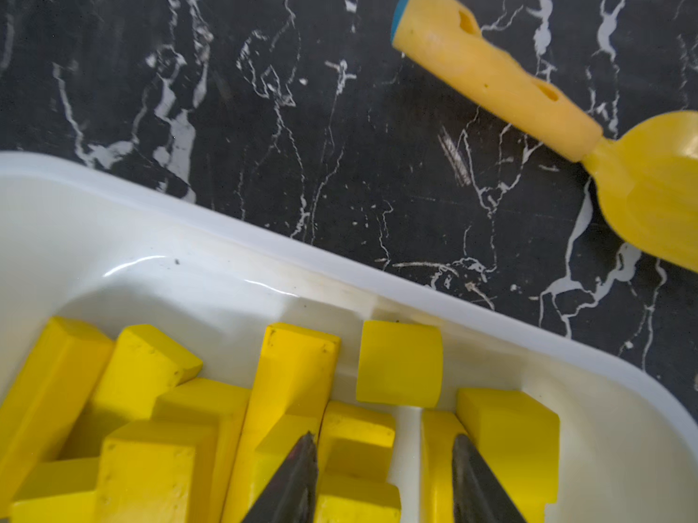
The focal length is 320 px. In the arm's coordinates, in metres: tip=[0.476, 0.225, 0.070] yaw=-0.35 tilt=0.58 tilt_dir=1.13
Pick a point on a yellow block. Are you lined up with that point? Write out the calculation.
Yellow block: at (400, 358)
Spot straight below the gripper: (383, 413)
Gap right in the image ≈ 0.006 m
Gap up in the image ≈ 0.024 m
Image right, in the arm's axes = (cos(yaw), sin(yaw)) = (cos(-0.35), sin(-0.35)) = (0.939, -0.343)
Image up, in the arm's axes = (-sin(yaw), cos(yaw)) = (0.343, 0.939)
Move = gap right × image right + gap up × image up = 0.006 × (0.939, -0.343) + 0.024 × (0.343, 0.939) = (0.014, 0.020) m
Target = tip + move = (0.476, 0.225) + (0.014, 0.020) = (0.490, 0.245) m
Distance to move = √(0.014² + 0.020²) = 0.024 m
Lined up (within 0.02 m)? 0.024 ≥ 0.02, so no
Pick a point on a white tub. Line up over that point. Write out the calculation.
White tub: at (64, 240)
Spot straight below the gripper: (383, 413)
Gap right in the image ≈ -0.103 m
Gap up in the image ≈ 0.060 m
Image right, in the arm's axes = (cos(yaw), sin(yaw)) = (cos(-0.35), sin(-0.35)) = (0.939, -0.343)
Image up, in the arm's axes = (-sin(yaw), cos(yaw)) = (0.343, 0.939)
Move = gap right × image right + gap up × image up = -0.103 × (0.939, -0.343) + 0.060 × (0.343, 0.939) = (-0.076, 0.092) m
Target = tip + move = (0.476, 0.225) + (-0.076, 0.092) = (0.400, 0.317) m
Distance to move = √((-0.076)² + 0.092²) = 0.119 m
Lined up before the move (within 0.02 m)? 0.119 ≥ 0.02, so no
